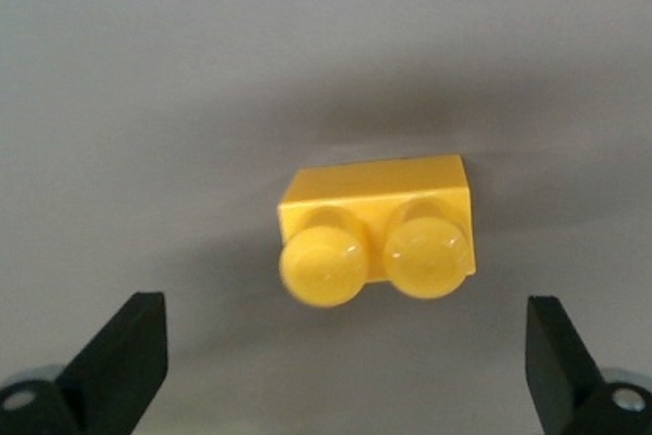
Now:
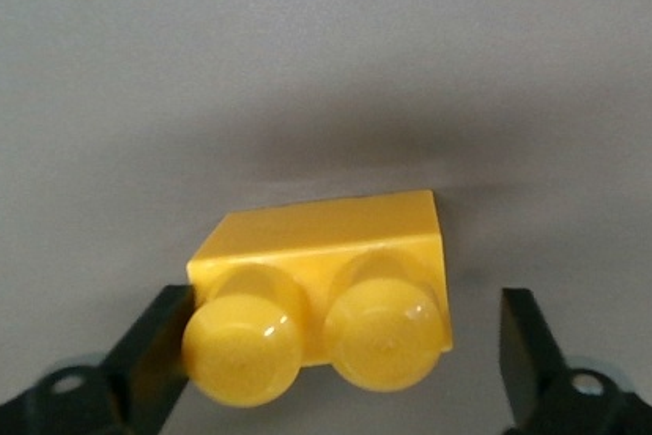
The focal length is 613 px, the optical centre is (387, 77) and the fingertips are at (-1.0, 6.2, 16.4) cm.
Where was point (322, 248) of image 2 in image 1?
[378, 196]
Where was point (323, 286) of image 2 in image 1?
[381, 222]
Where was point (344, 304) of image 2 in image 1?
[398, 235]
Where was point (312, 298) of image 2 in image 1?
[373, 231]
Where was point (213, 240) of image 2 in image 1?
[294, 188]
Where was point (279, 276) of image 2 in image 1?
[348, 215]
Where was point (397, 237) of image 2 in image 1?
[435, 189]
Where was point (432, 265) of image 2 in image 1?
[462, 209]
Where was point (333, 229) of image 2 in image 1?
[385, 182]
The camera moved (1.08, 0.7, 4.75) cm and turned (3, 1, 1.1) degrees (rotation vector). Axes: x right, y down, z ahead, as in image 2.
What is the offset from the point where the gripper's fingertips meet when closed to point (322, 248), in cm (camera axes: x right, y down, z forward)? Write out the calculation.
Same point in image 1: (378, 196)
Lens distortion: small
Corrected for the turn = (378, 196) rotated by (-3, -1, -1.1) degrees = (370, 230)
Parallax in x = 370 − 322 = 48 px
Pixels from centre = 370 − 387 = -17 px
Depth = (focal length × move right − pixels from centre × move ahead) ÷ parallax = (613 × 1.08 − (-17) × 4.75) ÷ 48 = (662.04 − (-80.75)) ÷ 48 = 742.79 ÷ 48 = 15.5 cm
Right of the camera = (x − centre x) × depth ÷ focal length = (322 − 387) × 15.5 ÷ 613 = -1.6 cm
Down from the camera = (y − centre y) × depth ÷ focal length = (248 − 77) × 15.5 ÷ 613 = 4.3 cm
Offset = (right, down, depth) − fingertips = (-1.6, 4.3, 15.5) − (-1.0, 6.2, 16.4) = (-0.6, -1.9, -0.9) cm
If I closed now, would that point be between the fingertips? no
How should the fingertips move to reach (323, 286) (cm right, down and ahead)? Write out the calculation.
Same point in image 1: (381, 222)
Lens distortion: small
Corrected for the turn = (381, 222) rotated by (-3, -1, -1.1) degrees = (373, 257)
Parallax in x = 373 − 323 = 50 px
Pixels from centre = 373 − 387 = -14 px
Depth = (focal length × move right − pixels from centre × move ahead) ÷ parallax = (613 × 1.08 − (-14) × 4.75) ÷ 50 = (662.04 − (-66.5)) ÷ 50 = 728.54 ÷ 50 = 14.6 cm
Right of the camera = (x − centre x) × depth ÷ focal length = (323 − 387) × 14.6 ÷ 613 = -1.5 cm
Down from the camera = (y − centre y) × depth ÷ focal length = (286 − 77) × 14.6 ÷ 613 = 5.0 cm
Offset = (right, down, depth) − fingertips = (-1.5, 5.0, 14.6) − (-1.0, 6.2, 16.4) = (-0.5, -1.2, -1.8) cm
If I closed now, would that point be between the fingertips? maybe
